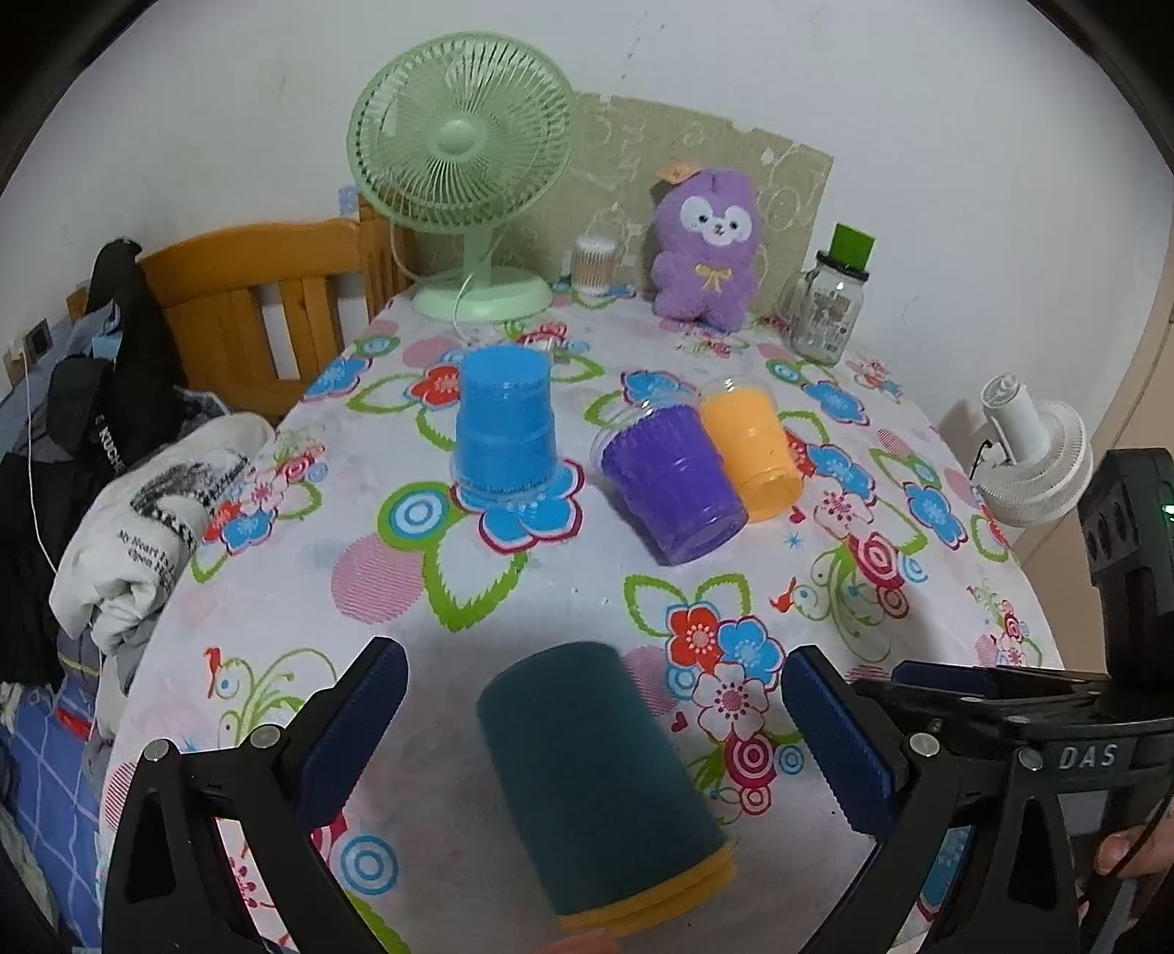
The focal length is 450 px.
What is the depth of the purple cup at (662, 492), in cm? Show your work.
True size ≈ 6.3 cm
Opposite edges: (628, 515), (720, 456)
Size in pixels = √((720 − 628)² + (515 − 456)²) = 109 px
Depth = focal length × true size / size in pixels = 450 × 6.3 / 109 = 26.0 cm
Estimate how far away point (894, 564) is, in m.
0.286
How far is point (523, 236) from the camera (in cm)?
54.4
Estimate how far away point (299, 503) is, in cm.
26.0
